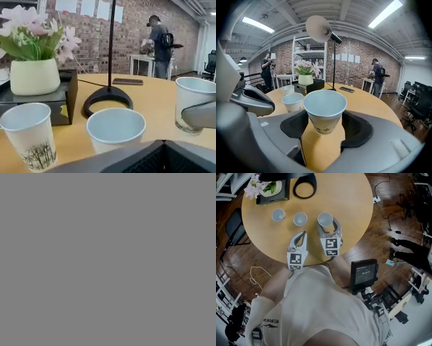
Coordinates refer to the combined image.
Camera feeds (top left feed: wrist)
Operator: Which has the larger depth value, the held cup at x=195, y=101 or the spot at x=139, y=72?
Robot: The spot at x=139, y=72
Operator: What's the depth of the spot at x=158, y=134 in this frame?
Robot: 0.25 m
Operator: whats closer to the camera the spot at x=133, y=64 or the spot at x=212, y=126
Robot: The spot at x=212, y=126
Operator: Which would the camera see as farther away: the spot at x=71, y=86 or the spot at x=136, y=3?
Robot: The spot at x=136, y=3
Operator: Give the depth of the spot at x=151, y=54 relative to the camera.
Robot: 2.43 m
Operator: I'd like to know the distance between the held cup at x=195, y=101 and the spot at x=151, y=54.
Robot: 2.52 m
